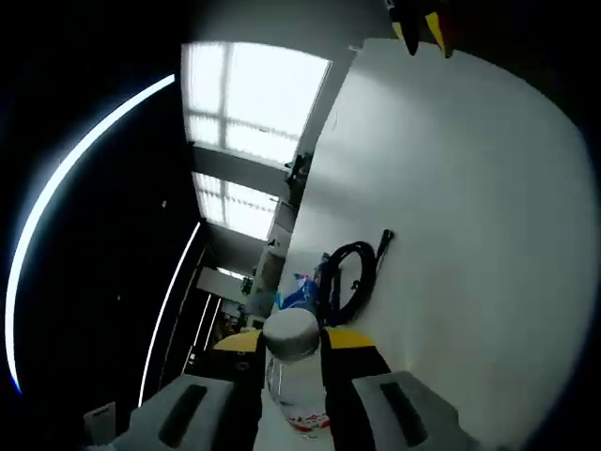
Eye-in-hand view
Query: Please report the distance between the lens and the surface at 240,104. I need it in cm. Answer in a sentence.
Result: The surface at 240,104 has a depth from the camera of 209.5 centimetres.
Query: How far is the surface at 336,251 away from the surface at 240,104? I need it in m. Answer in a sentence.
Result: The 3D distance between the surface at 336,251 and the surface at 240,104 comes to 2.620 metres.
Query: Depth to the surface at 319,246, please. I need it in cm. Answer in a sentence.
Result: The surface at 319,246 is at a depth of 55.9 centimetres.
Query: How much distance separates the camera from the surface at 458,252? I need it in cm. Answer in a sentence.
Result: The camera sees the surface at 458,252 at a depth of 12.2 centimetres.
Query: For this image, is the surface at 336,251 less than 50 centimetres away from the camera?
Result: Yes
